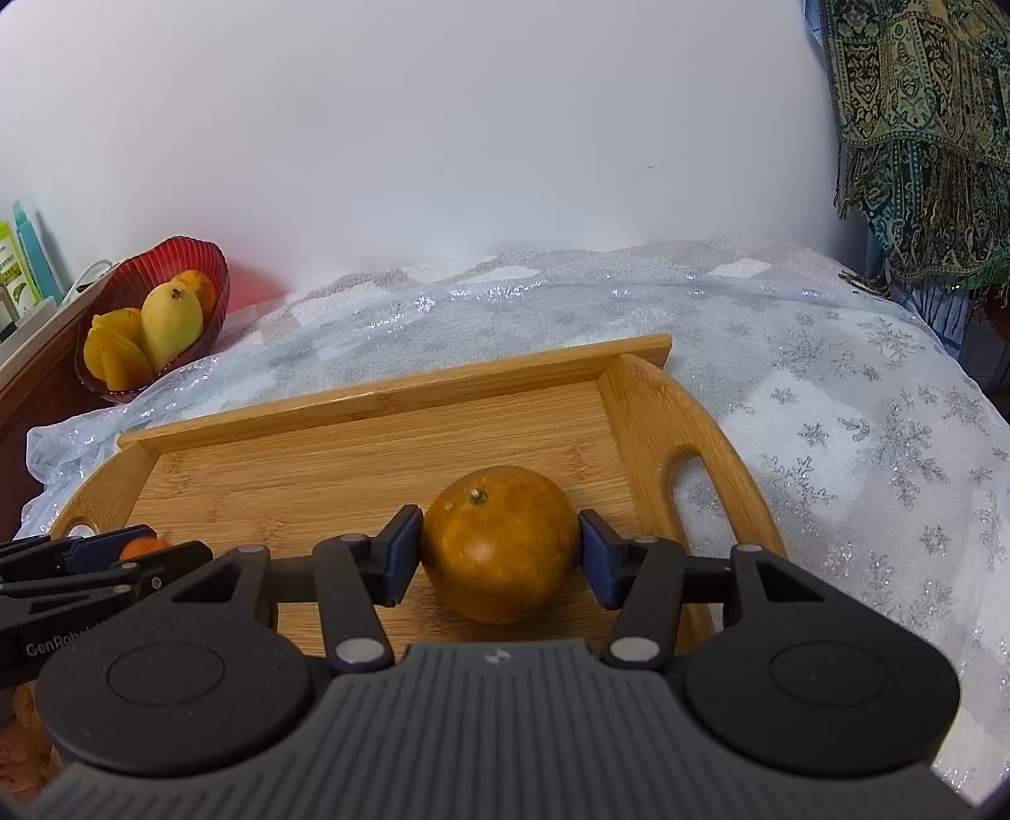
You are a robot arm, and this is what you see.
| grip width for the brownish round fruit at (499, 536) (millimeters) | 43 |
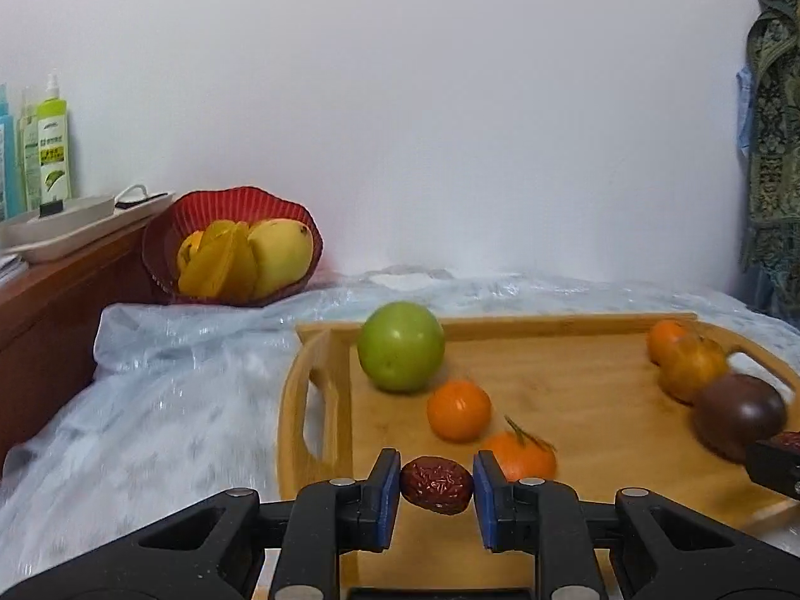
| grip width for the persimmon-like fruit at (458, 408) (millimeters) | 37 |
